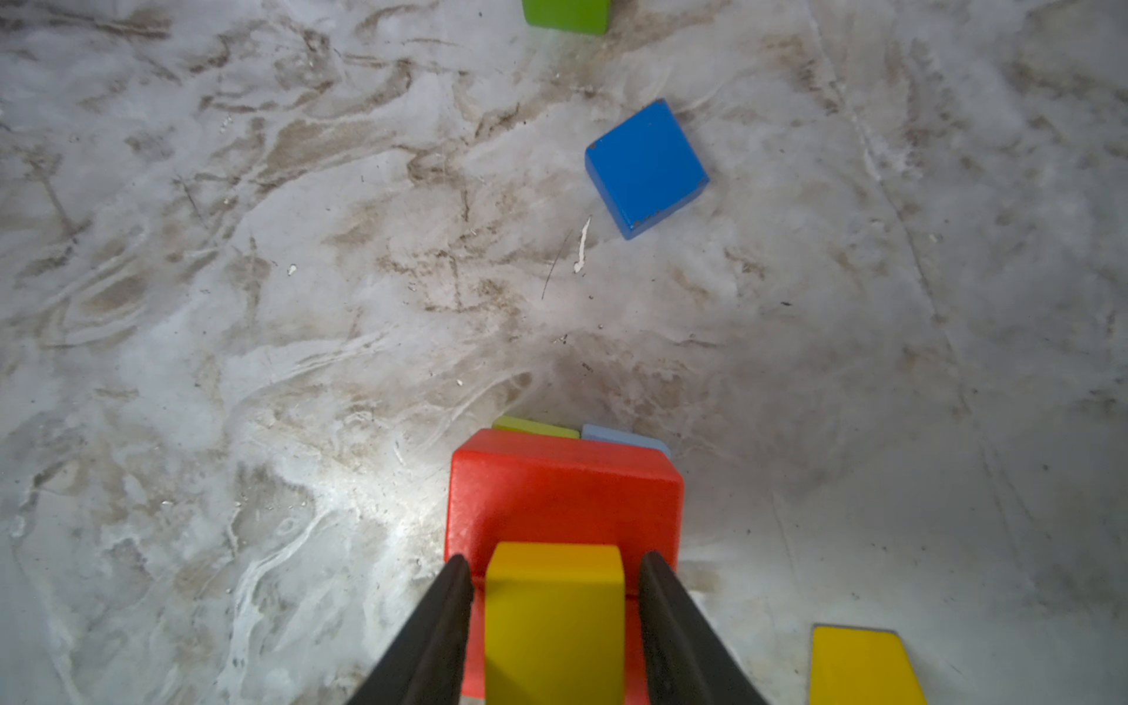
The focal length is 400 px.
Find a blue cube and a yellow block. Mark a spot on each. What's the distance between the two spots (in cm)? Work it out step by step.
Blue cube: pixel (644, 167), depth ≈ 12.7 cm
Yellow block: pixel (554, 586), depth ≈ 8.4 cm
Difference in the image plane ≈ 10.6 cm
Depth difference = 12.7 - 8.4 = 4.3 cm
Distance = √(difference in the image plane² + depth difference²) = √(10.6² + 4.3²) = 11.4 cm
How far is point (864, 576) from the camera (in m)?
0.14
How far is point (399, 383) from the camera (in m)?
0.15
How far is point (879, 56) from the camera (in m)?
0.14
